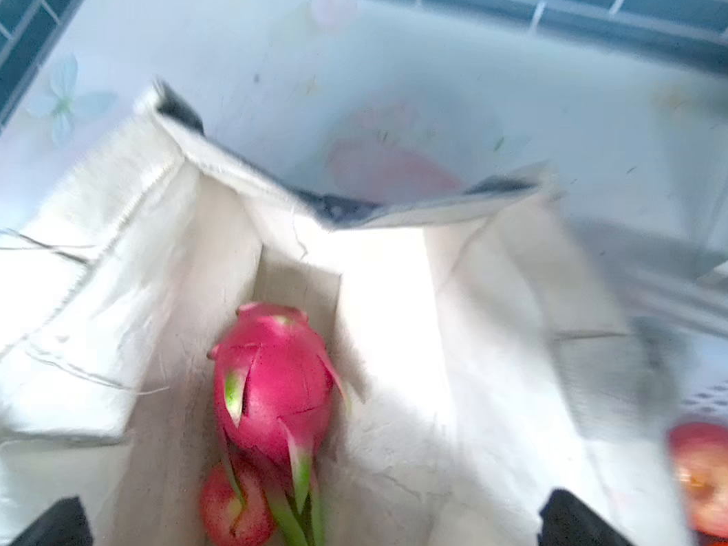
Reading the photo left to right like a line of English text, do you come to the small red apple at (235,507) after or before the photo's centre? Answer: Before
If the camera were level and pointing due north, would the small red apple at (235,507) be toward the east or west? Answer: West
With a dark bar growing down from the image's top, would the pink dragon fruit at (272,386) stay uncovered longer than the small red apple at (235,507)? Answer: No
